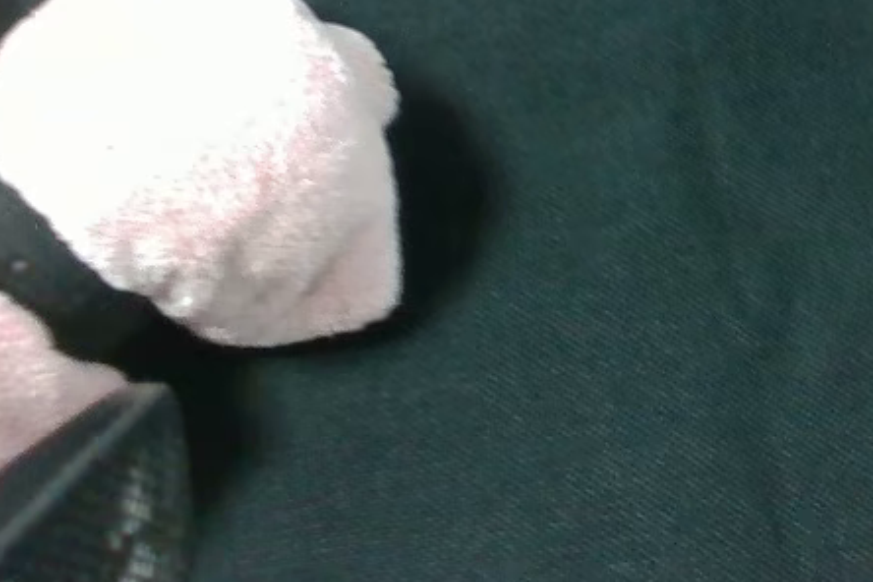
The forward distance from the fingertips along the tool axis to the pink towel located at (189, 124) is 0.167 metres.
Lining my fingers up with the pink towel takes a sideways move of 0.101 metres to the left.
